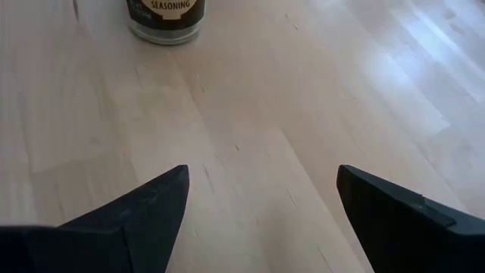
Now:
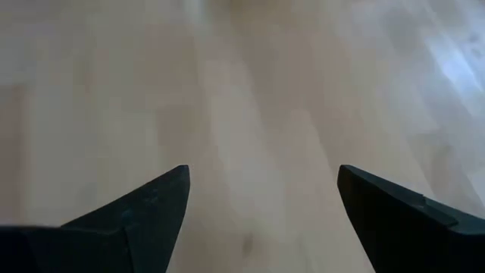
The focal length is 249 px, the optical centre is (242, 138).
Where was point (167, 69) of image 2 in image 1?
[68, 99]
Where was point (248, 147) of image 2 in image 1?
[203, 196]
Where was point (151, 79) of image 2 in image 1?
[43, 117]
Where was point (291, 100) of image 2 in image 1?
[257, 115]
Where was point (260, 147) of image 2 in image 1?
[222, 193]
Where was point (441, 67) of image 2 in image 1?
[427, 48]
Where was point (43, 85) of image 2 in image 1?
out of view
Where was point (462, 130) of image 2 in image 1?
[473, 117]
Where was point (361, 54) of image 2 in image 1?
[333, 44]
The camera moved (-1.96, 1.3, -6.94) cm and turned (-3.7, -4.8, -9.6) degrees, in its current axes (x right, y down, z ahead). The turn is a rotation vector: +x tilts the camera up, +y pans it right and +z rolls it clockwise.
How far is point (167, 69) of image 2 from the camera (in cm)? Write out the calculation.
Same point in image 1: (68, 99)
Lens distortion: small
With the camera's turn undone = (68, 99) rotated by (3.7, 4.8, 9.6) degrees = (105, 59)
Parallax in x = 105 − 167 = -62 px
Pixels from centre = 105 − 242 = -137 px
Depth = (focal length × move right − pixels from centre × move ahead) ÷ parallax = (249 × (-1.96) − (-137) × (-6.94)) ÷ (-62) = (-488.04 − 950.78) ÷ (-62) = -1438.82 ÷ (-62) = 23.2 cm
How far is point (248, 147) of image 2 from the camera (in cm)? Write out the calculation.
Same point in image 1: (203, 196)
Lens distortion: small
With the camera's turn undone = (203, 196) rotated by (3.7, 4.8, 9.6) degrees = (217, 173)
Parallax in x = 217 − 248 = -31 px
Pixels from centre = 217 − 242 = -25 px
Depth = (focal length × move right − pixels from centre × move ahead) ÷ parallax = (249 × (-1.96) − (-25) × (-6.94)) ÷ (-31) = (-488.04 − 173.5) ÷ (-31) = -661.54 ÷ (-31) = 21.3 cm
